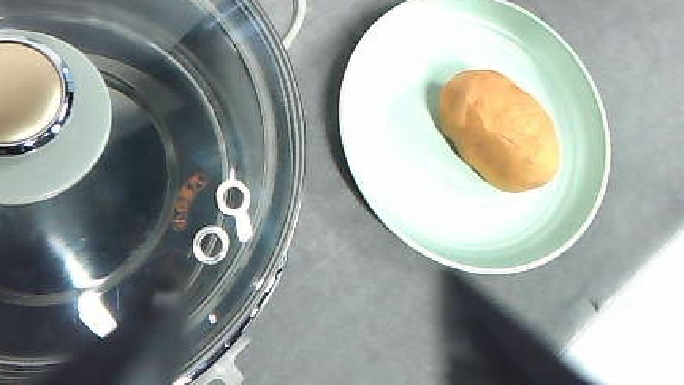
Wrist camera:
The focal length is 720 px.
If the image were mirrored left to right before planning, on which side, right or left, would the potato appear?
left
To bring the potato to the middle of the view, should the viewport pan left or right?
right
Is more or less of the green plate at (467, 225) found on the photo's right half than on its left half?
more
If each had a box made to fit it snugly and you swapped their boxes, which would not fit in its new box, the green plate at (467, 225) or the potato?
the green plate
